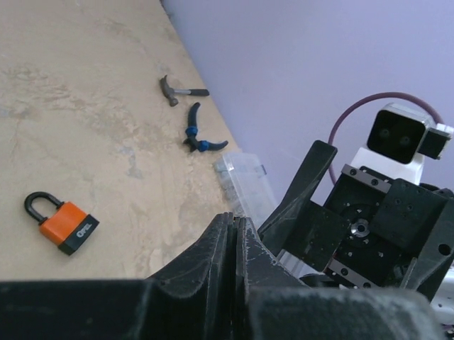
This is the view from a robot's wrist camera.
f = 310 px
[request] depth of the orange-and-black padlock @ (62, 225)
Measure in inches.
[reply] I'd estimate 12.4 in.
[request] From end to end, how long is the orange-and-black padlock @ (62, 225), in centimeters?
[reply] It's 7.4 cm long.
